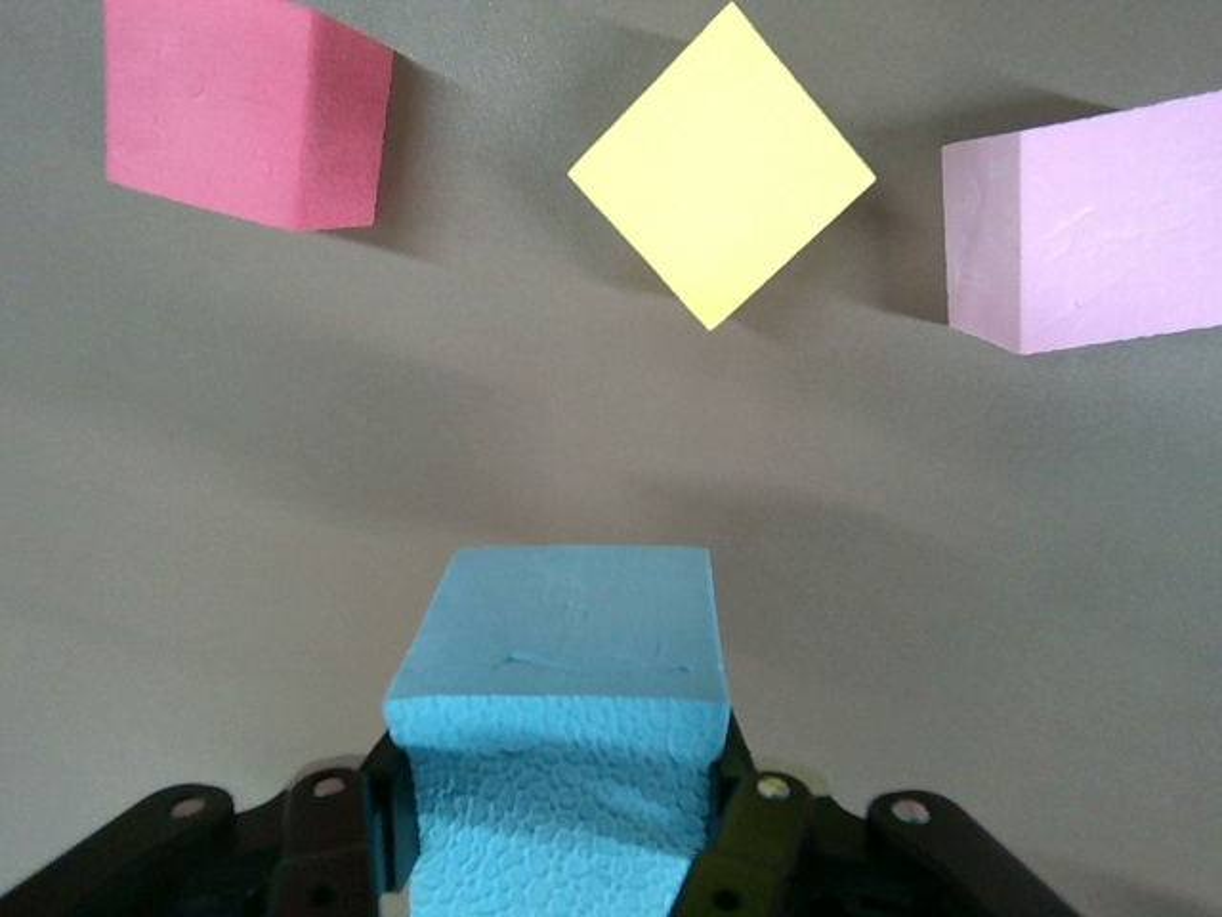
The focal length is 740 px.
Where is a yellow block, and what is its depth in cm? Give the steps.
Pixel: (722, 170)
Opposite edges: (634, 246), (805, 90)
Apparent span = √((805 − 634)² + (246 − 90)²) = 231 px
Real span ≈ 6.0 cm
Depth = focal length × real span / apparent span = 740 × 6.0 / 231 = 19.2 cm
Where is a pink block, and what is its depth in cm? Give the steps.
Pixel: (1083, 224)
Opposite edges: (1072, 123), (1105, 340)
Apparent span = √((1105 − 1072)² + (340 − 123)²) = 219 px
Real span ≈ 6.1 cm
Depth = focal length × real span / apparent span = 740 × 6.1 / 219 = 20.6 cm
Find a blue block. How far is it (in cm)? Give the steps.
Pixel: (558, 705)
Opposite edges: (390, 731), (724, 731)
Apparent span = 724 − 390 = 334 px
Real span ≈ 5.7 cm
Depth = focal length × real span / apparent span = 740 × 5.7 / 334 = 12.6 cm
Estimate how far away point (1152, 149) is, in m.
0.196
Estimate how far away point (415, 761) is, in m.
0.128
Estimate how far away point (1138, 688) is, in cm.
31.4
